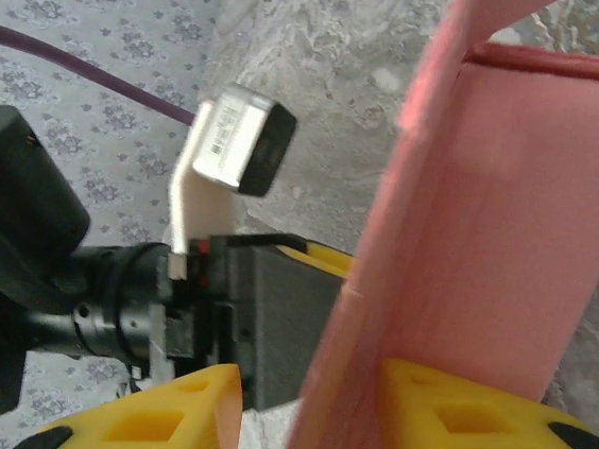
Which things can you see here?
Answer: Container, robot arm, mounted module, gripper fingers, cable, marbled surface, floral-patterned surface
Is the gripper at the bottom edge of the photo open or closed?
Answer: It is open, with a gap between its two fingers.
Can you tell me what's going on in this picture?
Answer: A gripper's fingers are on either side of a container's wall, while a black robot arm with a small camera-like module mounted on it reaches in from the left over a marbled surface.
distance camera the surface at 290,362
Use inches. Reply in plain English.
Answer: I'd say 5.8 inches.
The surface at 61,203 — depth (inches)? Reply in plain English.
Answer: I'd say 7.0 inches.
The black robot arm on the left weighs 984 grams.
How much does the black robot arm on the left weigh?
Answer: The black robot arm weighs 984 grams.
